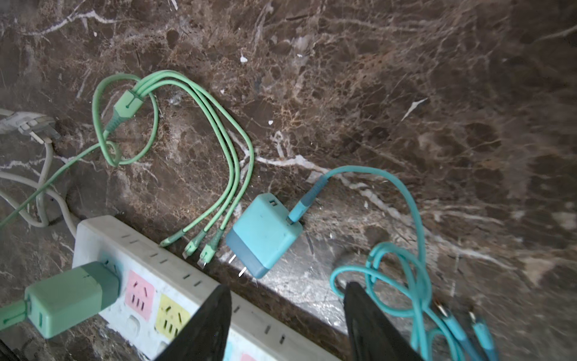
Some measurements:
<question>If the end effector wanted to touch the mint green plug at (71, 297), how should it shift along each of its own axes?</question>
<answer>6.9 inches to the left, 2.5 inches down and 1.6 inches forward</answer>
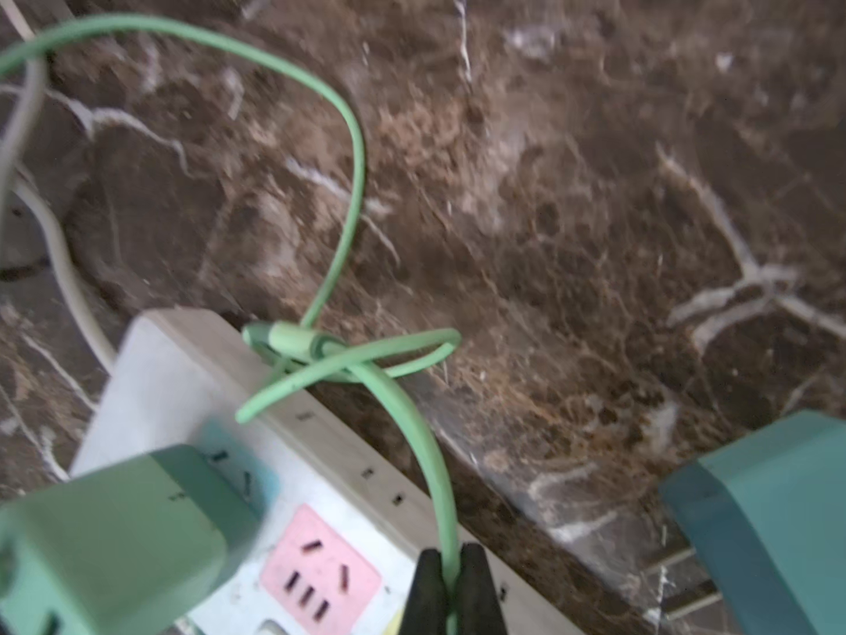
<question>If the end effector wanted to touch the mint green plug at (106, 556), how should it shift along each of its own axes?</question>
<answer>3.2 inches to the left, 0.2 inches up and 0.1 inches back</answer>
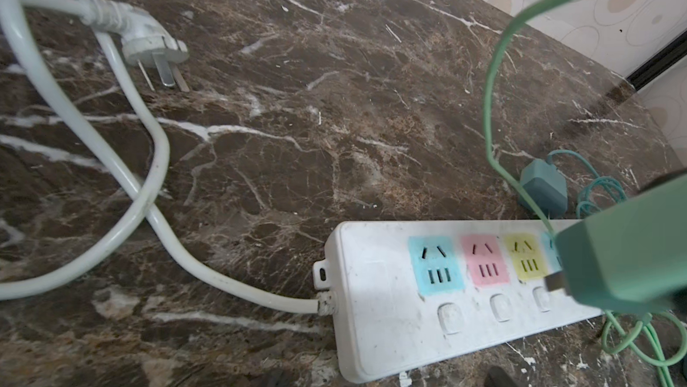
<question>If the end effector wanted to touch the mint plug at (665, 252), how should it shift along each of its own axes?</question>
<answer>3.1 inches to the right, 1.7 inches up and 0.2 inches forward</answer>
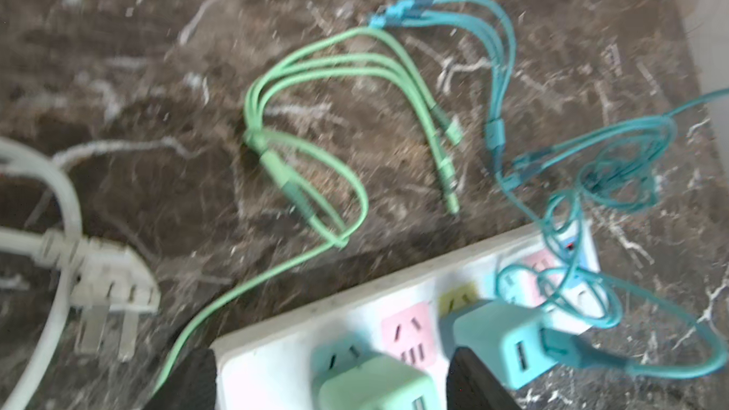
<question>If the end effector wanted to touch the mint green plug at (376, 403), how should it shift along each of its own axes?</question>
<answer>0.7 inches to the right, 1.9 inches down and 0.8 inches forward</answer>
